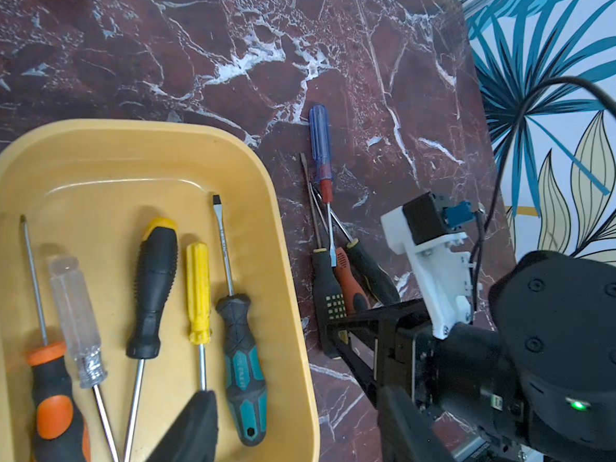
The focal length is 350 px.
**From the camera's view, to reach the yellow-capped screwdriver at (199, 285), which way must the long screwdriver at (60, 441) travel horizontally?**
Right.

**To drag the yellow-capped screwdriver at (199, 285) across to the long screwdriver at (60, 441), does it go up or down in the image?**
Down.

